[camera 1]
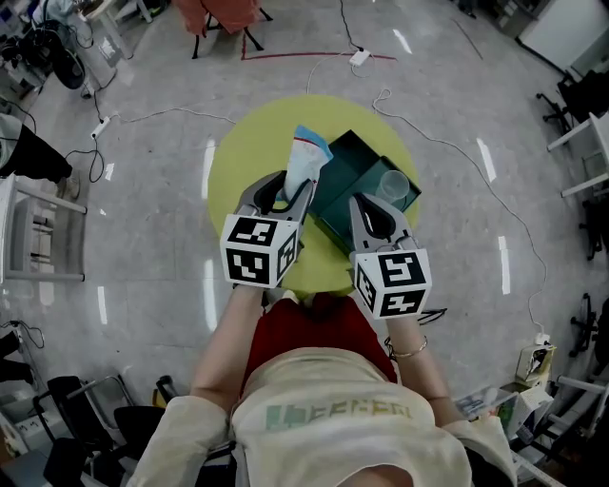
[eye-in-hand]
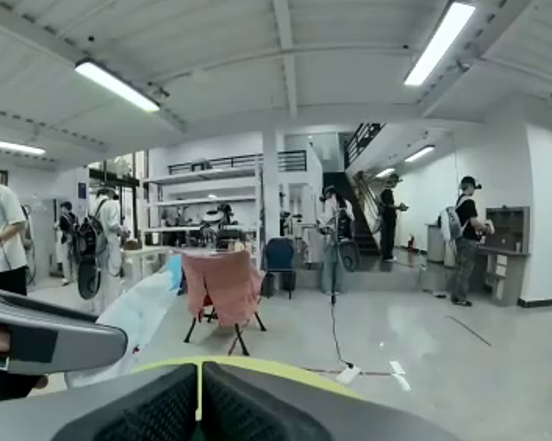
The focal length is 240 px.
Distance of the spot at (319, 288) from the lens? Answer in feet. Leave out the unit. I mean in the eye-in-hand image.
13
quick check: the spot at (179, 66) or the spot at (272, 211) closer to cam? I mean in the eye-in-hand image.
spot at (179, 66)
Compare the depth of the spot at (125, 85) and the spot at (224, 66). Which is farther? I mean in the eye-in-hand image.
spot at (224, 66)
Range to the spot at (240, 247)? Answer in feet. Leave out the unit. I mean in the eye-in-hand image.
11
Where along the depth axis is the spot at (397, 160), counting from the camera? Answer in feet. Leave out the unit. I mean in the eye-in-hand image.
18
